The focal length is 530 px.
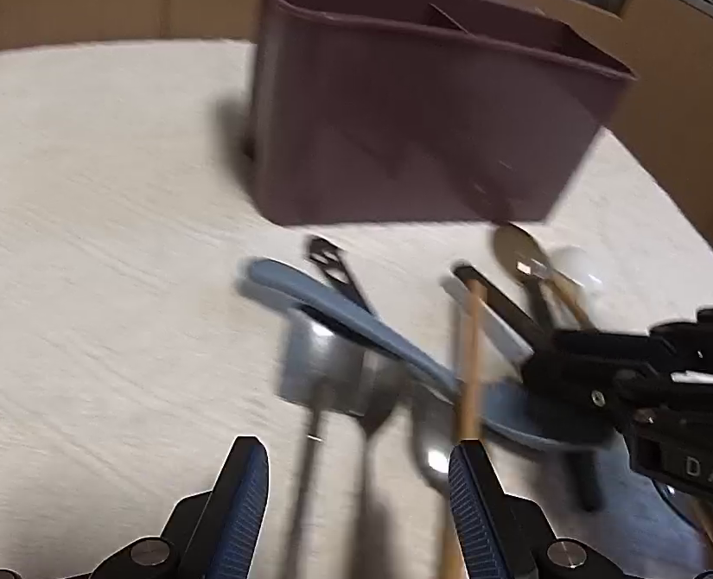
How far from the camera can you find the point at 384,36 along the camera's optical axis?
0.605 feet

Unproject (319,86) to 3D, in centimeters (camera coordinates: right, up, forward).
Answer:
(-1.4, 7.8, 19.5)

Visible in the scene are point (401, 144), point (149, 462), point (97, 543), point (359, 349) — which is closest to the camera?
point (97, 543)

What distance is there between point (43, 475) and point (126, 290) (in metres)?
0.08

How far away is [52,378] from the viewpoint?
16.7 centimetres

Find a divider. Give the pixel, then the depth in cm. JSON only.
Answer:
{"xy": [441, 16], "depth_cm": 24.6}

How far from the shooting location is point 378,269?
0.24m

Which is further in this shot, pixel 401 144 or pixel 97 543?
pixel 401 144

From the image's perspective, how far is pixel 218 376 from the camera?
18.6 centimetres

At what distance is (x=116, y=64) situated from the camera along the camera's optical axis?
13.16 inches

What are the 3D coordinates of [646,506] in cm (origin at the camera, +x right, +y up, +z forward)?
(12.0, -8.9, 18.3)

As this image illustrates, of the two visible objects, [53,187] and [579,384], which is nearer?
[579,384]

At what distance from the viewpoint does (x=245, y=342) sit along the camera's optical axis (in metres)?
0.20

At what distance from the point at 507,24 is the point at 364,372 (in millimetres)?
217

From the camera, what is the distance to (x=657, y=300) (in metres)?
0.28

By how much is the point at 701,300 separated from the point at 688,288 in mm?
12

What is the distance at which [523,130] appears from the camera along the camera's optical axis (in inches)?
9.51

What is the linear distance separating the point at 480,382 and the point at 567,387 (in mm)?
36
